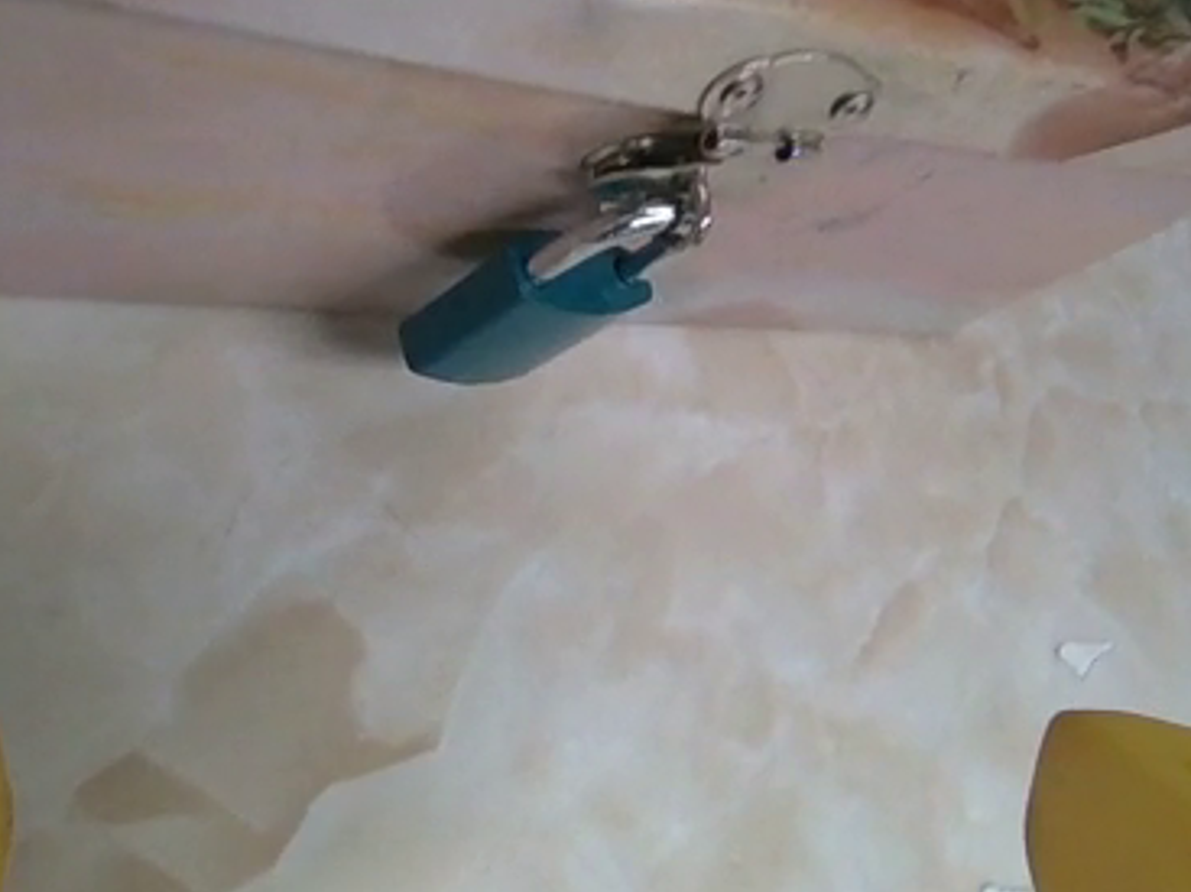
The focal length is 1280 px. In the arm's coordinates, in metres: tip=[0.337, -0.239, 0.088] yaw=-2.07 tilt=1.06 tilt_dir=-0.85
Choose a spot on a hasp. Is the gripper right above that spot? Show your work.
Hasp: at (790, 102)
Where the gripper would land: (196, 857)
Gap right in the picture ≈ 0.034 m
Gap up in the picture ≈ 0.074 m
Picture right, in the arm's axes = (cos(yaw), sin(yaw)) = (cos(-2.07), sin(-2.07)) = (-0.479, -0.878)
Picture up, in the arm's axes = (-sin(yaw), cos(yaw)) = (0.878, -0.479)
Move = gap right × picture right + gap up × picture up = 0.034 × (-0.479, -0.878) + 0.074 × (0.878, -0.479) = (0.049, -0.065) m
Target = tip + move = (0.337, -0.239) + (0.049, -0.065) = (0.386, -0.304) m
Distance to move = √(0.049² + (-0.065)²) = 0.081 m
Lined up (within 0.02 m)? 0.081 ≥ 0.02, so no
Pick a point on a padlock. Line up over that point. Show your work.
Padlock: at (524, 306)
Where the gripper would land: (196, 857)
Gap right in the picture ≈ 0.021 m
Gap up in the picture ≈ 0.062 m
Picture right, in the arm's axes = (cos(yaw), sin(yaw)) = (cos(-2.07), sin(-2.07)) = (-0.479, -0.878)
Picture up, in the arm's axes = (-sin(yaw), cos(yaw)) = (0.878, -0.479)
Move = gap right × picture right + gap up × picture up = 0.021 × (-0.479, -0.878) + 0.062 × (0.878, -0.479) = (0.044, -0.048) m
Target = tip + move = (0.337, -0.239) + (0.044, -0.048) = (0.381, -0.287) m
Distance to move = √(0.044² + (-0.048)²) = 0.065 m
Lined up already (within 0.02 m)? 0.065 ≥ 0.02, so no
